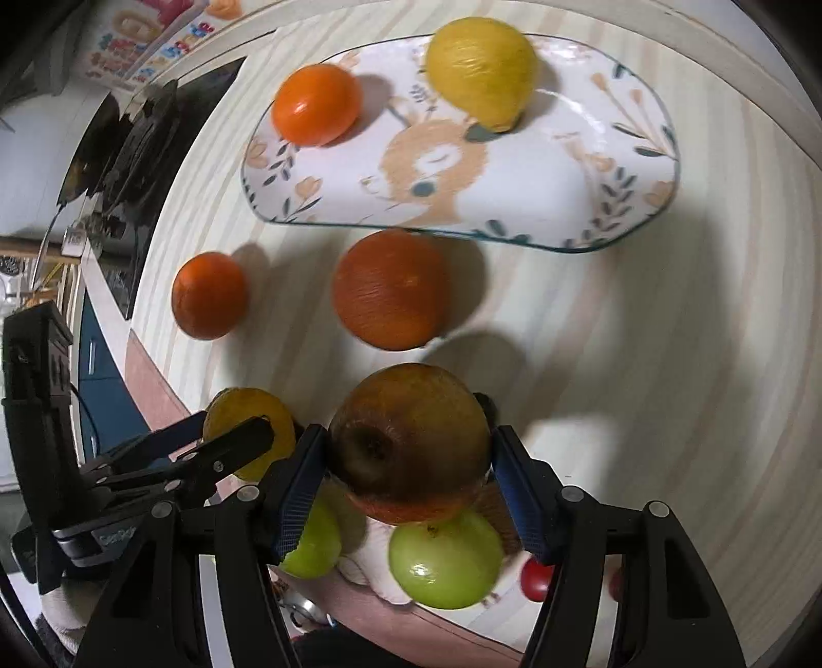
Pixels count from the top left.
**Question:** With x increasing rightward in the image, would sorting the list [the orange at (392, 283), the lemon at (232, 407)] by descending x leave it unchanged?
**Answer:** Yes.

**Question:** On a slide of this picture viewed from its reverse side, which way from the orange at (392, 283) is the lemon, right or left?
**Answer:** Right.

